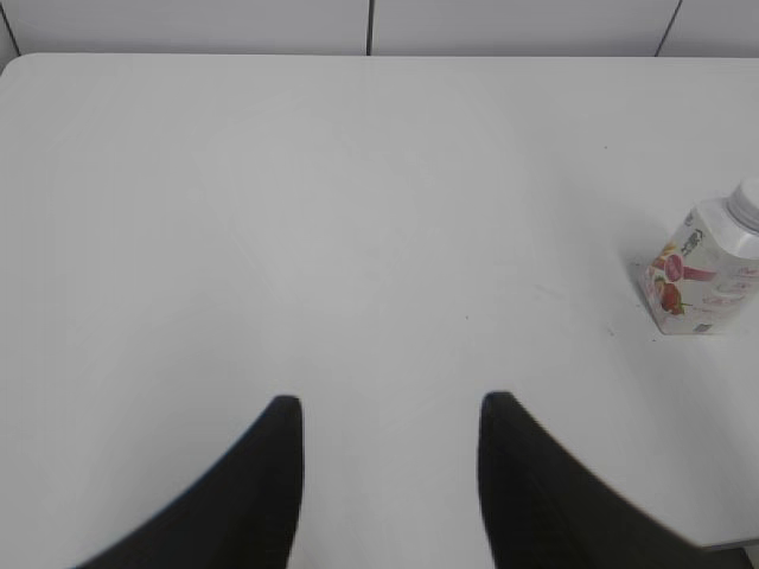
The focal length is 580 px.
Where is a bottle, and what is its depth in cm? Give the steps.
Location: (700, 279)
Edges: (699, 203), (699, 332)
Size in pixels = 332 - 203 = 129 px
Physical size ≈ 9.3 cm
Distance from the camera = focal length × physical size / size in pixels = 580 × 9.3 / 129 = 41.8 cm
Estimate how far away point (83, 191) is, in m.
0.499
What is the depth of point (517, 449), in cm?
9.3
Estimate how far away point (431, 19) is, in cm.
67.9
